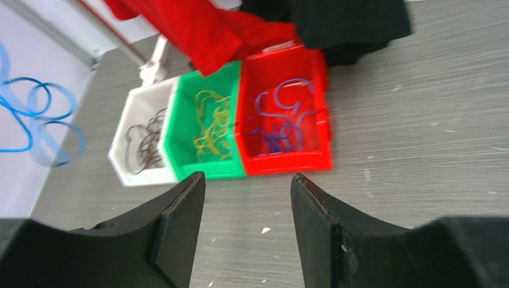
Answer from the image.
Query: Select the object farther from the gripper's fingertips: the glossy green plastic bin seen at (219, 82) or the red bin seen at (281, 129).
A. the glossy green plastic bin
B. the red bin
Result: A
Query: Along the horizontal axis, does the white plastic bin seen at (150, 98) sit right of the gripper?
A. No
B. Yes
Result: A
